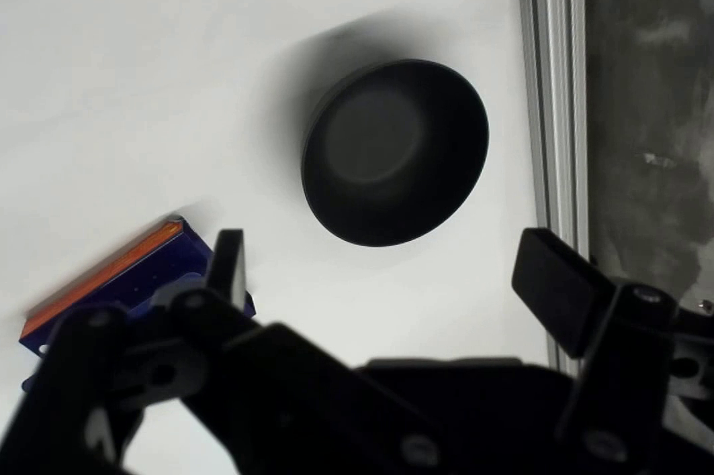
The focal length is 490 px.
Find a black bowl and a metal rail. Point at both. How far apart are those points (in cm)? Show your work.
Black bowl: at (394, 153), depth ≈ 45.7 cm
Metal rail: at (563, 160), depth ≈ 47.2 cm
Difference across the image ≈ 16.5 cm
Depth difference = 47.2 - 45.7 = 1.5 cm
Straight-line distance = √(difference across the image² + depth difference²) = √(16.5² + 1.5²) = 16.6 cm
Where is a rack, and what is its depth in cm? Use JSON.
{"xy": [163, 261], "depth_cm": 43.3}
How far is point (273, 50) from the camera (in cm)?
40.2
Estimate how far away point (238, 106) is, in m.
0.417
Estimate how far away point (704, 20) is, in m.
0.333
